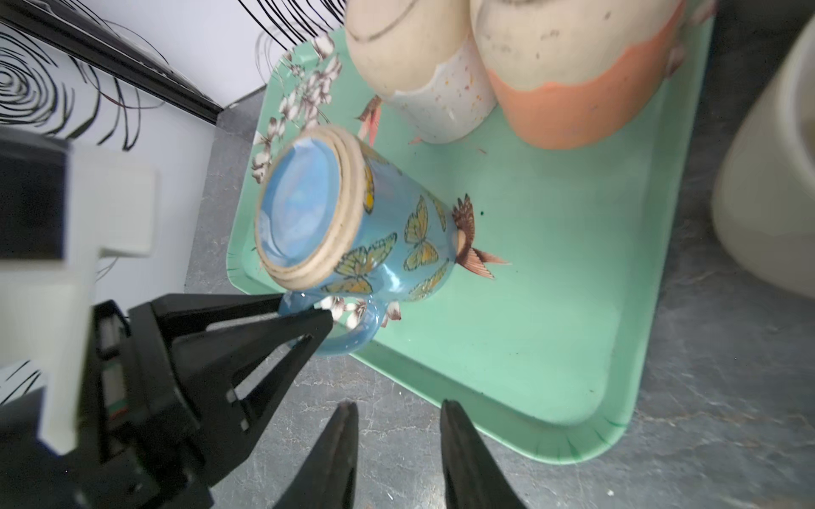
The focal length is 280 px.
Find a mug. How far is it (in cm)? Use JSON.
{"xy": [355, 234], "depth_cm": 12.7}
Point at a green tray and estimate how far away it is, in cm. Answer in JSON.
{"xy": [530, 345], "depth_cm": 17.9}
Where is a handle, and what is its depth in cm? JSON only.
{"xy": [358, 338], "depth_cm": 20.6}
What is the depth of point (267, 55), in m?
0.442
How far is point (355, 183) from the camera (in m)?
0.126
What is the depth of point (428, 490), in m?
0.205
